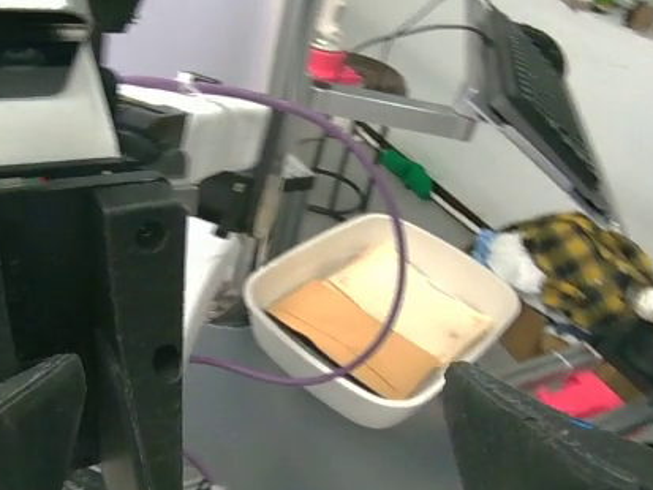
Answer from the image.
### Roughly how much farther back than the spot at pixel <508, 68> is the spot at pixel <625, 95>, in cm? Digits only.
172.6

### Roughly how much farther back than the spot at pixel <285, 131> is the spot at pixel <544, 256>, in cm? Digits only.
166.7

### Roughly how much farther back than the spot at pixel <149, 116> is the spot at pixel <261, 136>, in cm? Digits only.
20.9

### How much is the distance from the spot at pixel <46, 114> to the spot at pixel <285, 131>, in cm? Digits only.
38.1

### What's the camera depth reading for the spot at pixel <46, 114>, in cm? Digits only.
15.0

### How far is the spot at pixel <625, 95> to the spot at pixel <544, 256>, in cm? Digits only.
65.3

